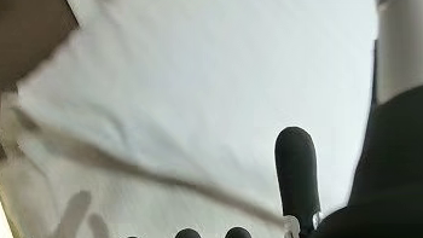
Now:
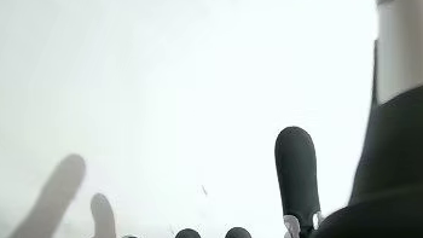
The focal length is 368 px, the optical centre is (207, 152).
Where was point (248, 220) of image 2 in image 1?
out of view
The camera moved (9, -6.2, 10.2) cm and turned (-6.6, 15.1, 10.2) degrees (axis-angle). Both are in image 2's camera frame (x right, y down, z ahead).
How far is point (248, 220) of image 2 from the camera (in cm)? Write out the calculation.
Same point in image 1: out of view, so can't triangulate
Estimated depth: about 32.0 cm
